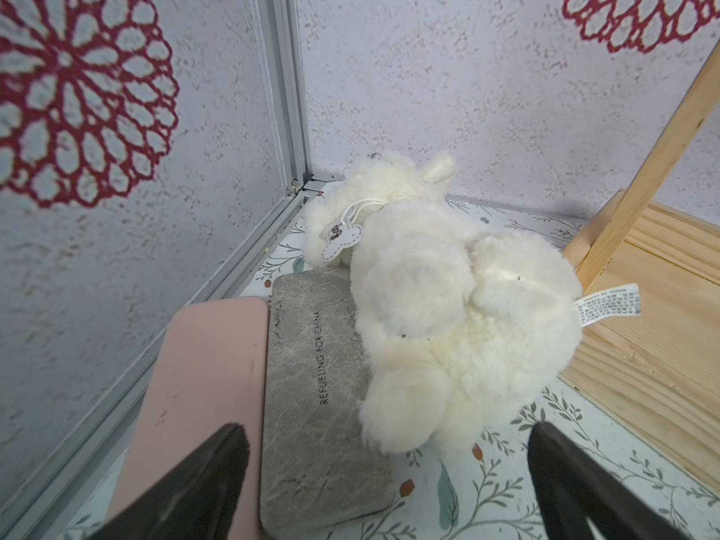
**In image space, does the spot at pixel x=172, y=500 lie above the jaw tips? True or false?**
false

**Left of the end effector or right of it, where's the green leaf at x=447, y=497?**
right

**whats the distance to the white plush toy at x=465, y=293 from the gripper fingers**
6.6 cm

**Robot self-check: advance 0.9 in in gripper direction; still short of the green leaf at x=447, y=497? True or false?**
true

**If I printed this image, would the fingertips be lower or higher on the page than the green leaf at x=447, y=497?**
higher

